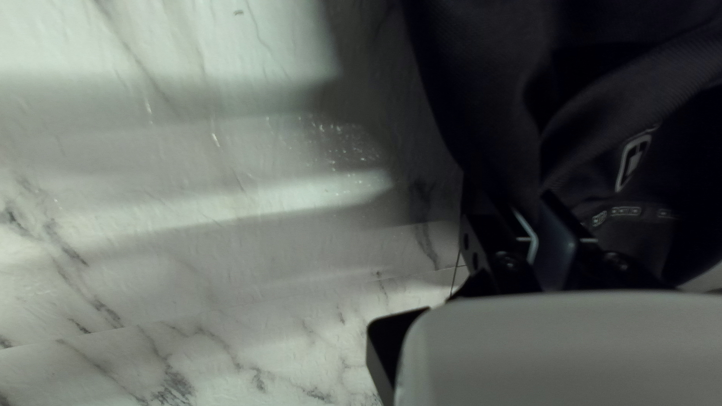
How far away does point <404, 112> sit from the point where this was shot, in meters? 0.17m
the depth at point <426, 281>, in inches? 10in
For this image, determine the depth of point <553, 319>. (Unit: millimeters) 75mm
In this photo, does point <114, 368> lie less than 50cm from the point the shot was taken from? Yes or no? yes
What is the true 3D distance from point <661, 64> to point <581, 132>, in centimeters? 3cm
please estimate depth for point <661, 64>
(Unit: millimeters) 131mm
